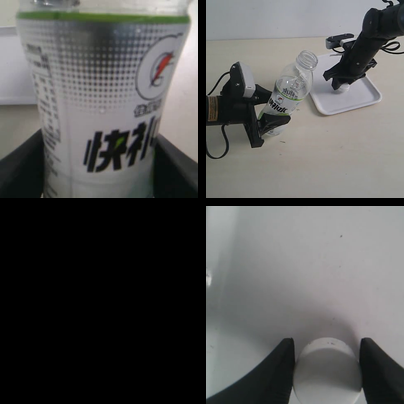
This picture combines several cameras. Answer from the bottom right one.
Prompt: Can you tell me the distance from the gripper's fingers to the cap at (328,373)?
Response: My estimate: 1.8 cm.

